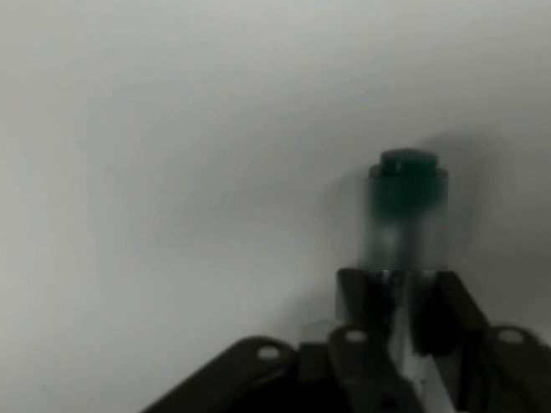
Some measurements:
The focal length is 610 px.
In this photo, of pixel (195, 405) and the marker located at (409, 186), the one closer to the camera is pixel (195, 405).
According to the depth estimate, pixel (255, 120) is seventeen centimetres from the camera.
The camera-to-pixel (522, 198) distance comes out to seventeen centimetres.
